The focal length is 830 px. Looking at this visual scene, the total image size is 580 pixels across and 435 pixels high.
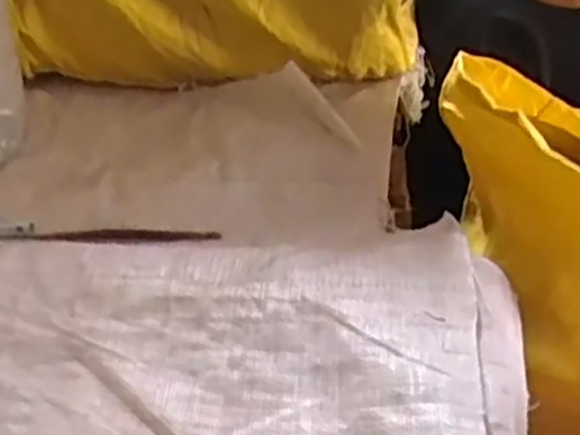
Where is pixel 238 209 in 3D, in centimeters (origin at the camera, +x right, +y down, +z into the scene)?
(-3.5, -0.6, 56.4)

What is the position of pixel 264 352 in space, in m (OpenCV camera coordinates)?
(-0.014, 0.073, 0.456)

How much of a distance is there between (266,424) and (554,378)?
0.21 meters

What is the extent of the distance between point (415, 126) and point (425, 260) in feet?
0.75

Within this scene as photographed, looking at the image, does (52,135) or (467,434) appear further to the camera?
(52,135)

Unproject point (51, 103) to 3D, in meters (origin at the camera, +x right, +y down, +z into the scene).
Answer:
(-0.196, -0.093, 0.673)

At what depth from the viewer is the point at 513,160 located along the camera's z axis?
0.55 meters

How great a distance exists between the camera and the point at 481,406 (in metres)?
0.42

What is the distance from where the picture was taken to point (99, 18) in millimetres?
624

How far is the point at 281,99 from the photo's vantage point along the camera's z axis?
61.0 centimetres

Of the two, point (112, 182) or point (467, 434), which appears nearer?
point (467, 434)

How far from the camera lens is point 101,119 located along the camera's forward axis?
25.62 inches

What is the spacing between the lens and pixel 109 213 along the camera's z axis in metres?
0.58

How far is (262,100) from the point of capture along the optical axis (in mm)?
618

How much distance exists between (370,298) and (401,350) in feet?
0.14

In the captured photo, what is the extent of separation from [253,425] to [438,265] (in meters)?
0.15

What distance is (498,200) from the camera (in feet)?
1.88

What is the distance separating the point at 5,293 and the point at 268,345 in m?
0.17

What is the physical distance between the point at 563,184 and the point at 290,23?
0.738ft

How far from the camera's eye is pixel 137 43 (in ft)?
2.09
